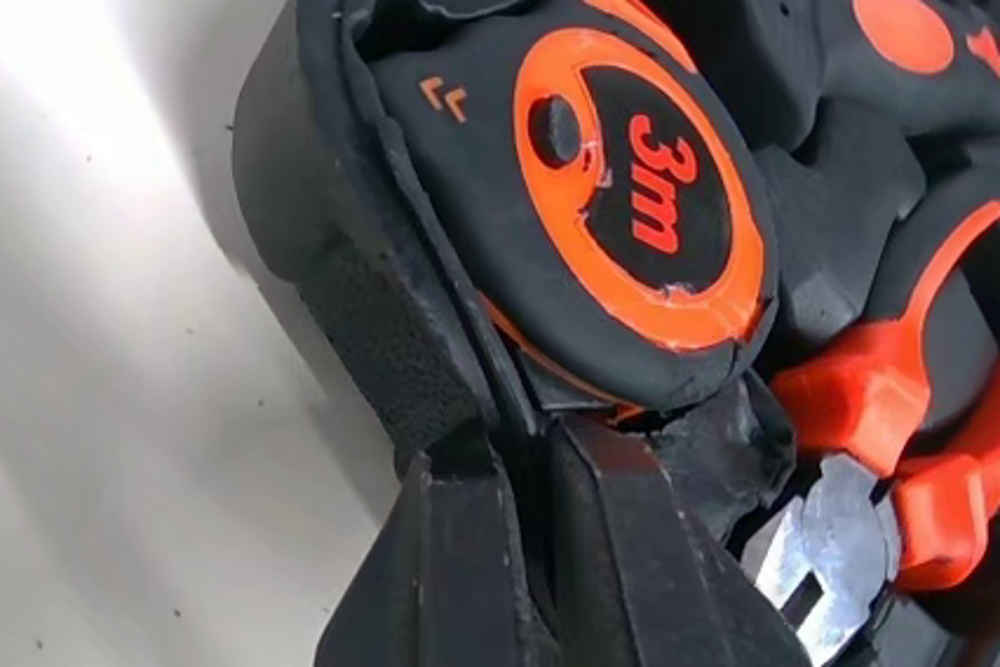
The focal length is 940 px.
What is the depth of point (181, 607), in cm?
10.3
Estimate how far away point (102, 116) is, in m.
0.109
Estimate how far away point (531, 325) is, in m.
0.102
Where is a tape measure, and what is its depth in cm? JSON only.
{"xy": [590, 177], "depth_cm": 11.1}
